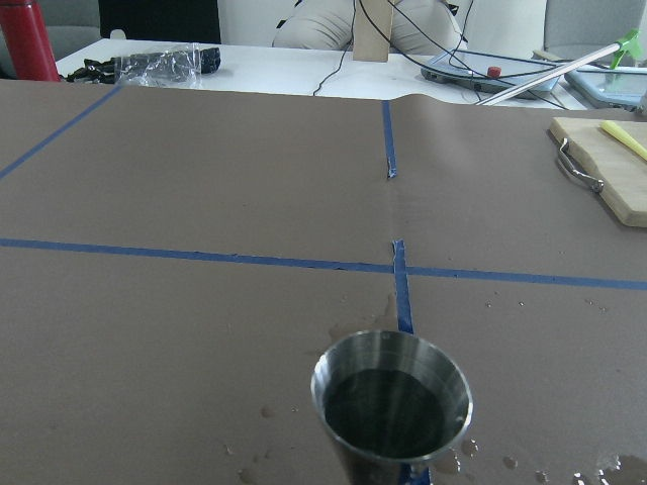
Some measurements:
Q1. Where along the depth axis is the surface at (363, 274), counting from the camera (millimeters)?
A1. 346

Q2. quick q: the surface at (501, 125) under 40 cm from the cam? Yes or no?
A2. No

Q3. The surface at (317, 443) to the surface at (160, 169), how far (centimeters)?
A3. 41.8

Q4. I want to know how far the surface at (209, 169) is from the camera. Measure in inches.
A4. 21.4

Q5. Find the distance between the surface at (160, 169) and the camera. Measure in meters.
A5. 0.550

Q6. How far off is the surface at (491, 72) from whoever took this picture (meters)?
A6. 0.938

